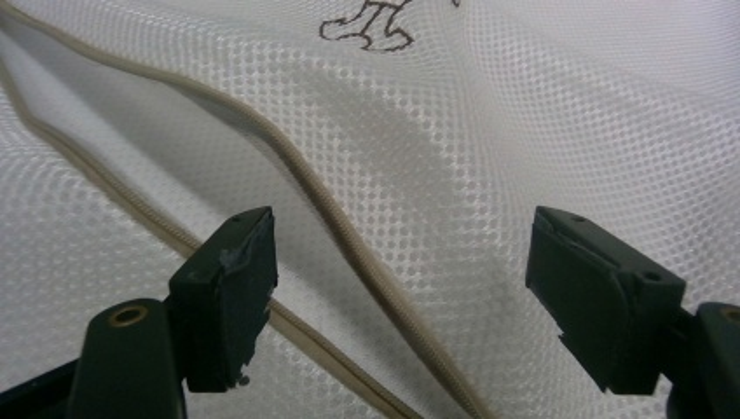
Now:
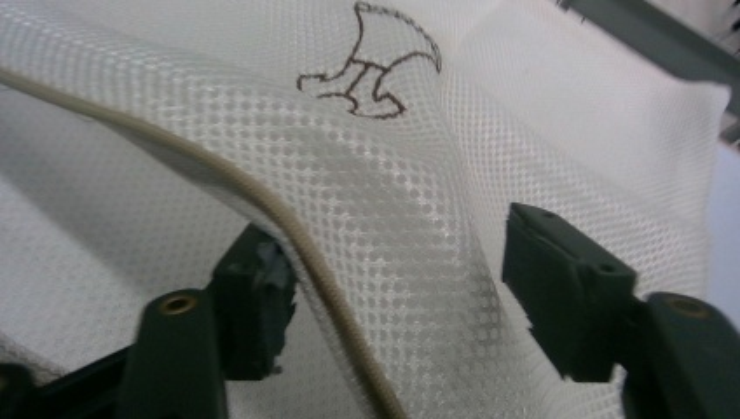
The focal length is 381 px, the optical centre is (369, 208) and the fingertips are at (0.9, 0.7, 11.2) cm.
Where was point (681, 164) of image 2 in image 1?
out of view
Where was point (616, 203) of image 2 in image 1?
[671, 103]
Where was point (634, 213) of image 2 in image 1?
[694, 110]
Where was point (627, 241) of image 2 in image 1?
[687, 140]
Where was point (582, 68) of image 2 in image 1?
out of view
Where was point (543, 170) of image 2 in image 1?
[581, 83]
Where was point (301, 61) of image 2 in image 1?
[324, 10]
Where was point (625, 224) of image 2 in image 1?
[684, 123]
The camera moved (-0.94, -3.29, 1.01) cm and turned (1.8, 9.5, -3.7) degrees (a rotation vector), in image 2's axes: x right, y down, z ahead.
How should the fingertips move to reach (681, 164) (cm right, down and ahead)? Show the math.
Match in image 1: out of view, so can't triangulate
Depth by eye ≈ 26.1 cm
Right of the camera ≈ 21.6 cm
Down from the camera ≈ -3.1 cm
From the fingertips = (right, down, depth) - fingertips = (21.6, -3.1, 26.1) - (0.9, 0.7, 11.2) = (20.7, -3.8, 14.9) cm
Would closing now pinch that exact spot? no
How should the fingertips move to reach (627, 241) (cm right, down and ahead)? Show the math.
Match in image 1: (687, 140)
Lens distortion: small
With the camera's turn undone = (687, 140) rotated by (-1.8, -9.5, 3.7) degrees = (594, 175)
Disparity in y = 175 - 241 = -66 px
Pixels from centre = 175 - 208 = -33 px
Depth = (focal length * move down - pixels from centre * move ahead) / disparity = (381 * (-3.29) - (-33) * 1.01) / (-66) = (-1253.49 - (-33.33)) / (-66) = -1220.16 / (-66) = 18.5 cm
Right of the camera ≈ 12.7 cm
Down from the camera ≈ 1.6 cm
From the fingertips = (right, down, depth) - fingertips = (12.7, 1.6, 18.5) - (0.9, 0.7, 11.2) = (11.8, 0.9, 7.3) cm
Would closing now pinch that exact spot? no
